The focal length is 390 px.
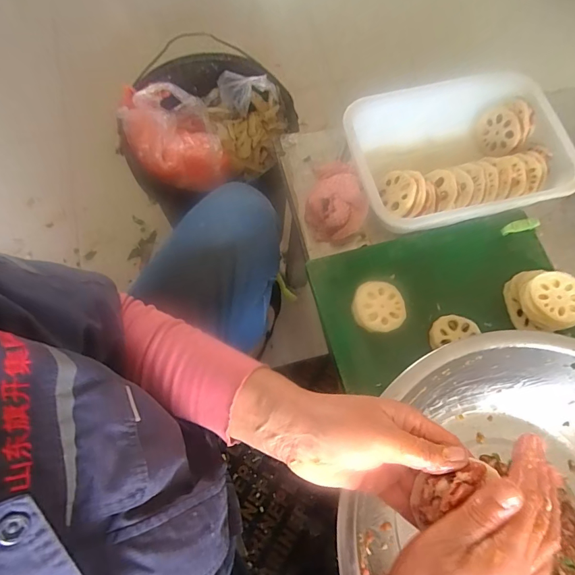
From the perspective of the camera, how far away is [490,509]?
0.244m

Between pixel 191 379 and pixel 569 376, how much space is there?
39.4cm

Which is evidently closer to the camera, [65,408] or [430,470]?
[65,408]

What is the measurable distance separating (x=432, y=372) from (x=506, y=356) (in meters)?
0.085

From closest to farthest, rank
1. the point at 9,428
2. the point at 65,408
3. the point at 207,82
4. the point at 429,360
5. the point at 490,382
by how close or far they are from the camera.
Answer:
the point at 9,428 → the point at 65,408 → the point at 429,360 → the point at 490,382 → the point at 207,82

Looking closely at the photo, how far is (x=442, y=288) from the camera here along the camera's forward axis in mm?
521

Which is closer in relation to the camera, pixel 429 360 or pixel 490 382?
pixel 429 360

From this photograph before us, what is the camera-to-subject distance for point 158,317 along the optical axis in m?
0.371

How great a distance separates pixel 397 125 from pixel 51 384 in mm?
571

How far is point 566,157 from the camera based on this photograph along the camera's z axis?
1.786 ft

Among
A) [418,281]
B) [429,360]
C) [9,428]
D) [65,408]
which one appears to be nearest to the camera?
[9,428]

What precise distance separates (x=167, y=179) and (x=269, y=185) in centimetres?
17.9

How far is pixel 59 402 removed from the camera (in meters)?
0.214

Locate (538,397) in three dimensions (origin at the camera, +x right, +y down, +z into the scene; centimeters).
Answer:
(28.6, 12.6, 44.1)

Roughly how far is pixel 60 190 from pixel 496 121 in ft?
3.386

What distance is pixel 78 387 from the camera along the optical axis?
8.87 inches

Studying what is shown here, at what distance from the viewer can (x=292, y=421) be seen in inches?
10.95

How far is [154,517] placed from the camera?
25.3cm

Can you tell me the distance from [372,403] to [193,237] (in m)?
0.295

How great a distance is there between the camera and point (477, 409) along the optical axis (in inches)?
17.90

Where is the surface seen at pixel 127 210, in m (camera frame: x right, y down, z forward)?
(-0.409, -0.193, 1.022)

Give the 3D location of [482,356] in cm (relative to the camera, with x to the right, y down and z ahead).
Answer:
(20.3, 7.3, 40.7)

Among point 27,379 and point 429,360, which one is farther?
point 429,360
